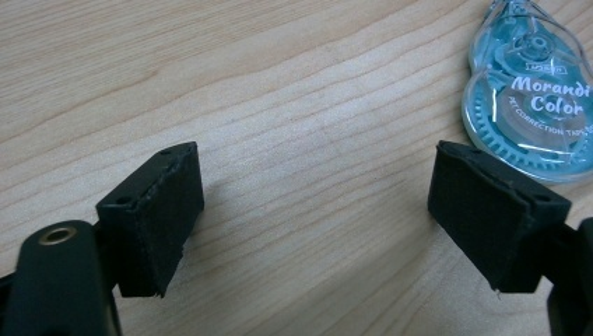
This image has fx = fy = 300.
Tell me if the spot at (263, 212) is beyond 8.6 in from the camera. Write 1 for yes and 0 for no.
0
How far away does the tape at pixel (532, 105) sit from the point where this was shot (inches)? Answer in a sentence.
The tape at pixel (532, 105) sits about 4.1 in away.
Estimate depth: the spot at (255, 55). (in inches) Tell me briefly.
Around 5.1 in.
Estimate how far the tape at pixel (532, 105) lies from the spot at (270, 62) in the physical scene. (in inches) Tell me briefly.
Straight line: 3.9 in.
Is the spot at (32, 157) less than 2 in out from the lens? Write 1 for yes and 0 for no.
0
